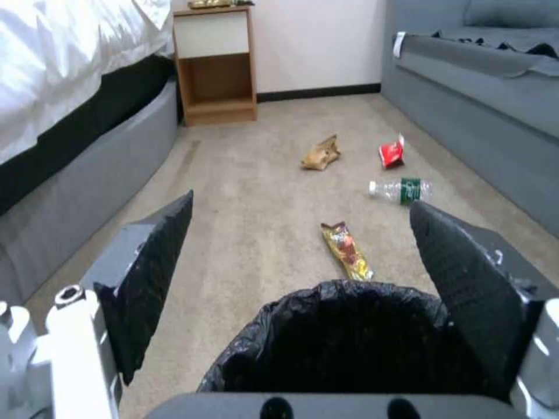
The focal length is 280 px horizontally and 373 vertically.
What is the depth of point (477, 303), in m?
0.089
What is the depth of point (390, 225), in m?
0.809
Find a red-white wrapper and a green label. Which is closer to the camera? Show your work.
Red-white wrapper: pixel (392, 153), depth ≈ 105.9 cm
Green label: pixel (404, 190), depth ≈ 84.6 cm
Depths: 84.6 < 105.9
Closer: green label
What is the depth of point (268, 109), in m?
1.735
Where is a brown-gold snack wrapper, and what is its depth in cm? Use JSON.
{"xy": [347, 251], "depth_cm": 71.6}
